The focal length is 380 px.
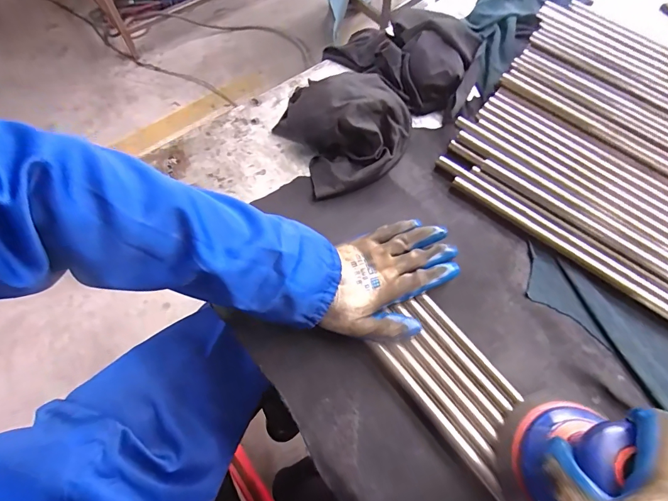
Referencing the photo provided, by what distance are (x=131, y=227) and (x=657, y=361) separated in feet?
1.640

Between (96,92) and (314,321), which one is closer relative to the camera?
(314,321)

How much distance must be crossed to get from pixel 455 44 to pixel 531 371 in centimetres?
43.5

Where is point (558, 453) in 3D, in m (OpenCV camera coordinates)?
(0.166, 0.150, 0.280)

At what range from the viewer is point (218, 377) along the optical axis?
0.464m

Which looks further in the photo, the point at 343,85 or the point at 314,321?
the point at 343,85

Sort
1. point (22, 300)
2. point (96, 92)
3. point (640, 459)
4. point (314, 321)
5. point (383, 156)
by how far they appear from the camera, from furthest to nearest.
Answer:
point (96, 92) → point (22, 300) → point (383, 156) → point (314, 321) → point (640, 459)

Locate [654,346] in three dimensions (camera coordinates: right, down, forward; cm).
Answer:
(32.7, 9.8, 38.7)

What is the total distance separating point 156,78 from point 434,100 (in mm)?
1385

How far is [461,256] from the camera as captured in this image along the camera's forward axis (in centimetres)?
42.7

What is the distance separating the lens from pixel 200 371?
45.7cm

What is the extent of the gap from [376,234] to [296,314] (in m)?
0.128

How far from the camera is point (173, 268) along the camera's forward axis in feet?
0.962

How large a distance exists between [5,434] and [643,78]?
86.2cm

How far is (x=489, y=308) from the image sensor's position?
40.5cm

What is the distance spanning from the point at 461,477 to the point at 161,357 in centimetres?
35.7

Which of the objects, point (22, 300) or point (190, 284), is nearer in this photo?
point (190, 284)

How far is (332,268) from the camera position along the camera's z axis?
0.343 metres

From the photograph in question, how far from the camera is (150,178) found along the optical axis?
11.15 inches

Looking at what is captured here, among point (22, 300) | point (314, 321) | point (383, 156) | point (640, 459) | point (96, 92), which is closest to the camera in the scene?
point (640, 459)

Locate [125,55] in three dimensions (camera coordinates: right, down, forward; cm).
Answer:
(-85.3, -80.1, 154.5)

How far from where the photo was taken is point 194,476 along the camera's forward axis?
441 millimetres

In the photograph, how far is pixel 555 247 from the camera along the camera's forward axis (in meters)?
0.434
